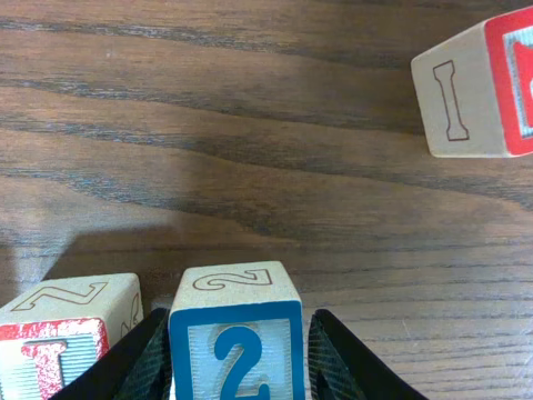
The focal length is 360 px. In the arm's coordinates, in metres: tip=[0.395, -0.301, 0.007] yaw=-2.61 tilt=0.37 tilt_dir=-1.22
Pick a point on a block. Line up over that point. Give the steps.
Block: pixel (237, 310)
Where the gripper would land: (234, 328)
Error right in the image: about -0.001 m
Error up in the image: about 0.011 m
Image right, in the arm's axes = (cos(yaw), sin(yaw)) = (cos(-2.61), sin(-2.61)) = (-0.862, -0.507)
Image up, in the arm's axes = (-sin(yaw), cos(yaw)) = (0.507, -0.862)
Move = error right * image right + error up * image up = -0.001 * (-0.862, -0.507) + 0.011 * (0.507, -0.862) = (0.006, -0.009) m
Target = tip + move = (0.395, -0.301) + (0.006, -0.009) = (0.401, -0.310) m
Length of the move = sqrt(0.006^2 + (-0.009)^2) = 0.011 m
Already lined up (within 0.02 m)? 0.011 < 0.02, so yes
